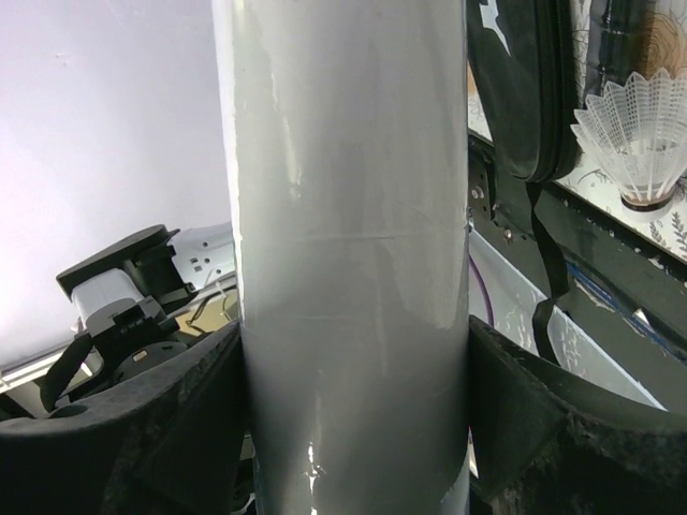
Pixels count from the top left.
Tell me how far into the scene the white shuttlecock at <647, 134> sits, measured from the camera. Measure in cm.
Somewhere near 24.8 cm.
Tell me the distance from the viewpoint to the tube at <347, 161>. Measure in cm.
I'd estimate 9.0 cm.
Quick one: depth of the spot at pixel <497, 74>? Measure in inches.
Roughly 14.1 in.
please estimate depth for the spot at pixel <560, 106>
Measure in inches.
Close to 11.9 in.
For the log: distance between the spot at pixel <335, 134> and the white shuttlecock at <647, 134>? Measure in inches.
That's roughly 9.3 in.
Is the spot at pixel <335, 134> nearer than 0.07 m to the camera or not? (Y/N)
N
